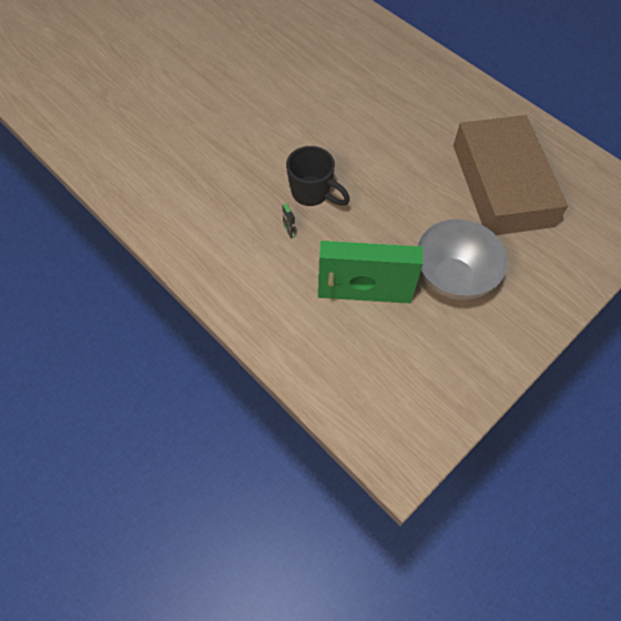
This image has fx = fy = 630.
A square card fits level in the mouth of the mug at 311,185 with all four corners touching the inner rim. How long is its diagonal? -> 69 mm.
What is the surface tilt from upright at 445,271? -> 90 degrees.
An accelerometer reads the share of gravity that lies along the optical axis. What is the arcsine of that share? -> 62 degrees.
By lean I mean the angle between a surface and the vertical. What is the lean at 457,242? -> 45 degrees.
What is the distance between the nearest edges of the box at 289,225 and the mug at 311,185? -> 39 mm.
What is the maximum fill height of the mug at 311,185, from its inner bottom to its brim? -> 62 mm.
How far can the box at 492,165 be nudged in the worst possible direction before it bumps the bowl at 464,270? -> 29 mm.
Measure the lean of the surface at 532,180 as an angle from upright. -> 90 degrees.
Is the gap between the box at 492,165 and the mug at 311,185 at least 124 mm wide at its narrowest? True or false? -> True.
